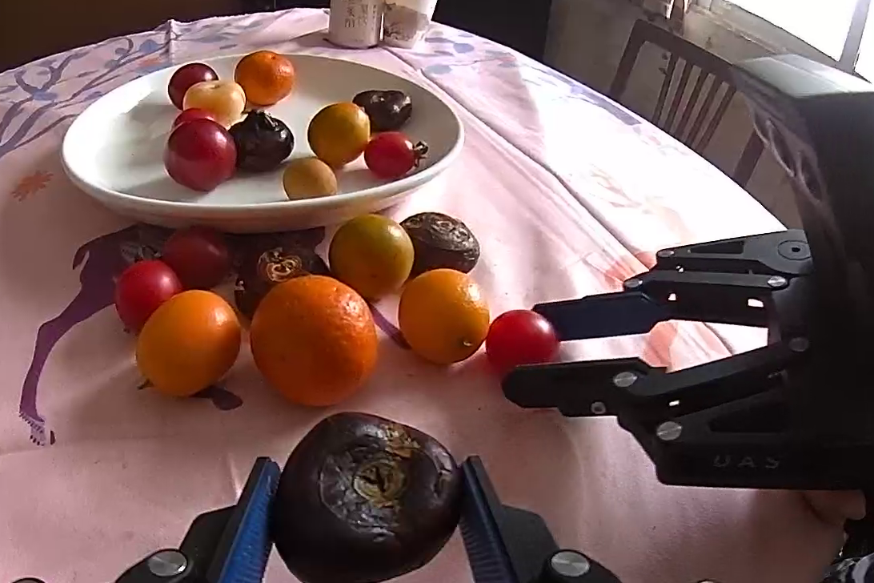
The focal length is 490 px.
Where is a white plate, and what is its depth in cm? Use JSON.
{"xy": [114, 145], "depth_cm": 28.1}
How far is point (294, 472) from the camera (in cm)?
11.2
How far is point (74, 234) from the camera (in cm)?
23.7
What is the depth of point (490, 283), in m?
0.24
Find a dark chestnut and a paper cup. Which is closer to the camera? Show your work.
Dark chestnut: pixel (366, 496), depth ≈ 10.8 cm
Paper cup: pixel (406, 1), depth ≈ 48.9 cm
Compare the depths: 10.8 < 48.9
Closer to the camera: dark chestnut
